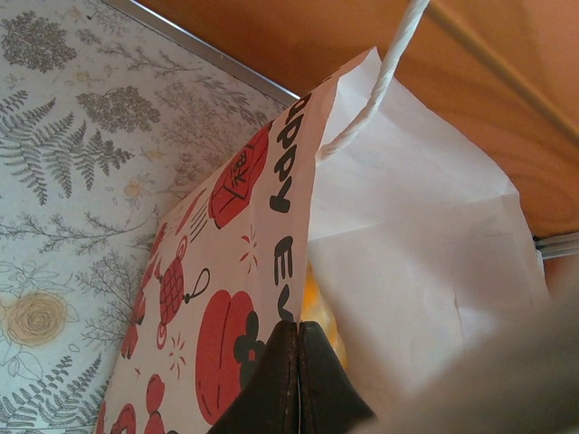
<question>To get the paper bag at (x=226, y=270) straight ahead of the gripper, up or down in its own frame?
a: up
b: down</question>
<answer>b</answer>
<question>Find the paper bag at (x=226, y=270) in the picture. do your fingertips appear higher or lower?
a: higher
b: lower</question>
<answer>b</answer>
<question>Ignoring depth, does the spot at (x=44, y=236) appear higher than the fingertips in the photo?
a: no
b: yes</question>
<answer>b</answer>
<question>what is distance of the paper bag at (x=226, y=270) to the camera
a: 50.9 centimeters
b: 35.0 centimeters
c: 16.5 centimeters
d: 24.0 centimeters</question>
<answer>c</answer>
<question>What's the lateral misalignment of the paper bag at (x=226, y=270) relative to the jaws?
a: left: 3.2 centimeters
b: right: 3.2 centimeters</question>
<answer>a</answer>
